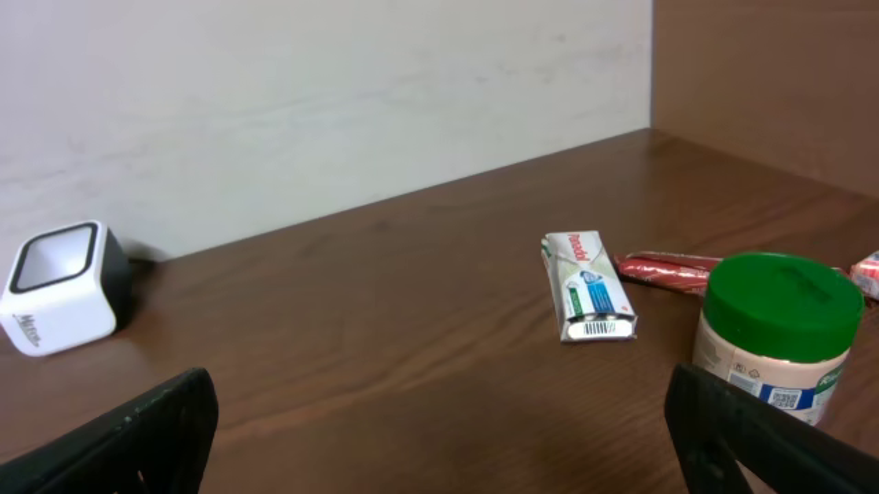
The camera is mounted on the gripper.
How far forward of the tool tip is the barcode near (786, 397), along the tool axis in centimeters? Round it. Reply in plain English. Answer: For the fingertips to be even with the barcode near (786, 397), the arm must advance 10 cm.
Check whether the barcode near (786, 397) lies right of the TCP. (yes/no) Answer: Yes.
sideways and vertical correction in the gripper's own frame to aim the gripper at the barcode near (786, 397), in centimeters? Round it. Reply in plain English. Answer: The alignment correction needed for the barcode near (786, 397) in the tool frame is 18 cm to the right and 9 cm down.
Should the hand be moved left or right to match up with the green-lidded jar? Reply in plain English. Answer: To grasp the green-lidded jar, the jaws have to slide right.
